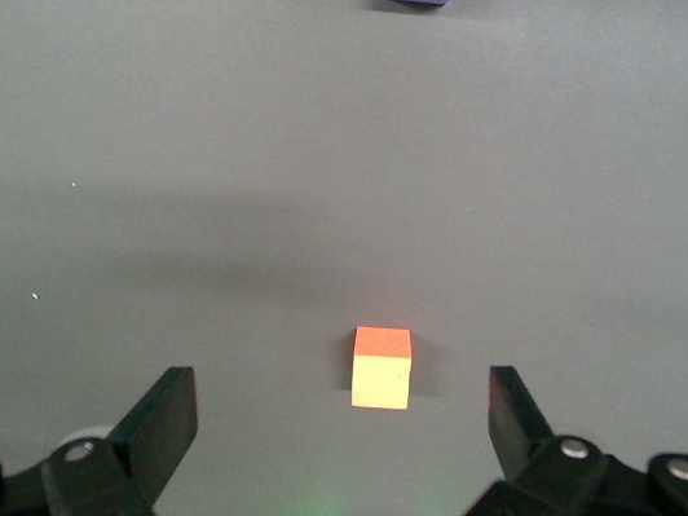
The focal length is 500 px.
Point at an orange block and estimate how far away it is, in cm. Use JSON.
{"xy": [380, 348], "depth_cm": 52.8}
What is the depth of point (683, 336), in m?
0.553
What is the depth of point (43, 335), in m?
0.587
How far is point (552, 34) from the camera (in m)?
0.480
